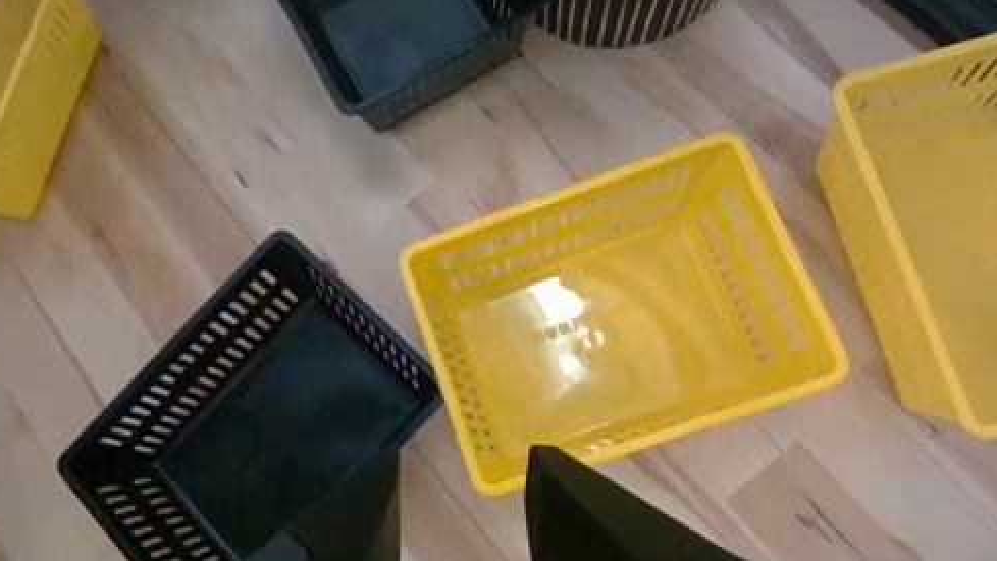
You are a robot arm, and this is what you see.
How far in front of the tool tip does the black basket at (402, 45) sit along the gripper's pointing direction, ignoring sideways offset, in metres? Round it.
0.32
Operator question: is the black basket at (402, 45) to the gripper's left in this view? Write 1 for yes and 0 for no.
1
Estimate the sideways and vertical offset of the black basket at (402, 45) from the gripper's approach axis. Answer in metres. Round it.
left: 0.01, up: 0.09
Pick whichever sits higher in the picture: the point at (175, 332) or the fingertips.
the point at (175, 332)
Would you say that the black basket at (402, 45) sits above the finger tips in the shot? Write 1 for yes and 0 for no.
1
